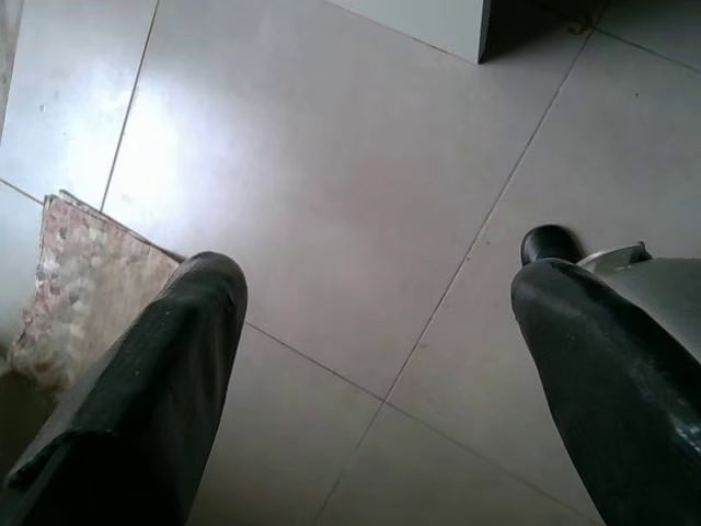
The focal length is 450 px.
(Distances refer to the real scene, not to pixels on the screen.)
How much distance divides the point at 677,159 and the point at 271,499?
0.832 meters

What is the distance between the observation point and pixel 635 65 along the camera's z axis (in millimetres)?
536

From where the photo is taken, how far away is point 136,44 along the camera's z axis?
0.686 metres

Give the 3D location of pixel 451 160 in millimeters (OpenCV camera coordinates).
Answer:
(133, -136, 604)

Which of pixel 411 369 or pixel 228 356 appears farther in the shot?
pixel 411 369

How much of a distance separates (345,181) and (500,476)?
504 millimetres

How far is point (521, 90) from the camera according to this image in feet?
1.865

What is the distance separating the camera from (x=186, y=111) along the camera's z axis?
0.683 meters

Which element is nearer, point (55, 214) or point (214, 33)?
point (214, 33)

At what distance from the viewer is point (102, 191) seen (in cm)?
74.7

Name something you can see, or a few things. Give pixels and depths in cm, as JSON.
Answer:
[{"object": "tiled floor", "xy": [330, 185], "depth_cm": 64.9}]

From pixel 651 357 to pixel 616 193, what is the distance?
0.590m

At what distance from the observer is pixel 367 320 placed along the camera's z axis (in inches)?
26.54

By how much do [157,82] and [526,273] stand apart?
0.739 meters

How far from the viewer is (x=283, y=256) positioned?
0.687 meters

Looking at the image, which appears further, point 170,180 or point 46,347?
point 46,347

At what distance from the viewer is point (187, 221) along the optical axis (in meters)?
0.716

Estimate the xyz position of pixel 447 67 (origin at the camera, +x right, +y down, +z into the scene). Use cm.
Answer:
(12.3, -25.5, 58.3)
